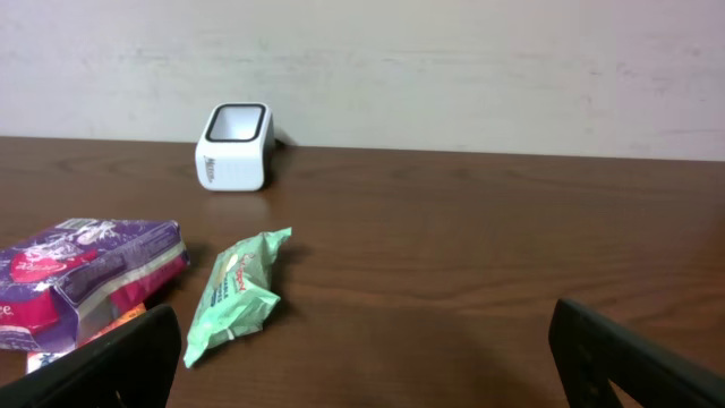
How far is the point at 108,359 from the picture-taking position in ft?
0.229

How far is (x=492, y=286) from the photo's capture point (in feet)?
1.086

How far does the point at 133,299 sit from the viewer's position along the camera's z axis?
0.936 ft

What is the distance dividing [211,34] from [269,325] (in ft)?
1.463

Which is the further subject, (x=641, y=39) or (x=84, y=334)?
(x=641, y=39)

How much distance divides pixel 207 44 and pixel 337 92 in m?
0.204

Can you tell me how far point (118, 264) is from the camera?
274 millimetres

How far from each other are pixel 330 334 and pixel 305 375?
38 mm

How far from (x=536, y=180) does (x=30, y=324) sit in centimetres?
53.9

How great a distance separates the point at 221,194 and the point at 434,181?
0.933ft

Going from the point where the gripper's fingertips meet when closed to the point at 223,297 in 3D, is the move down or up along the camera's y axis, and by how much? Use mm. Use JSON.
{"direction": "down", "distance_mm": 34}

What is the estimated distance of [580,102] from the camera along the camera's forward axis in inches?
20.86

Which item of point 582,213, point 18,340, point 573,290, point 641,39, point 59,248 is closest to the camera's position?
point 18,340

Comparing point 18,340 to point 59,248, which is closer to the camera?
point 18,340

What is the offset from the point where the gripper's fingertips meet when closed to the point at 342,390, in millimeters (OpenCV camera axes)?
(-11, 92, 153)

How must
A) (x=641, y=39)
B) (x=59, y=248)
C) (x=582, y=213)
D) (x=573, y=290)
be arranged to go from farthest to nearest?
(x=641, y=39) > (x=582, y=213) > (x=573, y=290) > (x=59, y=248)

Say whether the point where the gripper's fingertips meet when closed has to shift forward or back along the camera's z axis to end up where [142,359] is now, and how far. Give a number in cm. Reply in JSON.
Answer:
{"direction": "back", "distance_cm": 1.7}

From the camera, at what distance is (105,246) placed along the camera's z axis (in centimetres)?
27.4

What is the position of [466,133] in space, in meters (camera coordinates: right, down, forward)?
(0.166, -0.108, 0.571)

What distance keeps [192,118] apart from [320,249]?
0.377 metres

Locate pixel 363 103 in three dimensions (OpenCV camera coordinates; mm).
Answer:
(6, -152, 565)

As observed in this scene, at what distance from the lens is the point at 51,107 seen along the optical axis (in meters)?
0.623

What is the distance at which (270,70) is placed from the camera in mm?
554

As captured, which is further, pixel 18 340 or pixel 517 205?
pixel 517 205

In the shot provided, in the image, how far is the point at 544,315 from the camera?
0.300 meters

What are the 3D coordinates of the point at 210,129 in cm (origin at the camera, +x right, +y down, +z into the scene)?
(-19.7, -9.6, 48.4)

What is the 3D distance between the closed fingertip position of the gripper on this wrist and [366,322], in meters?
0.212
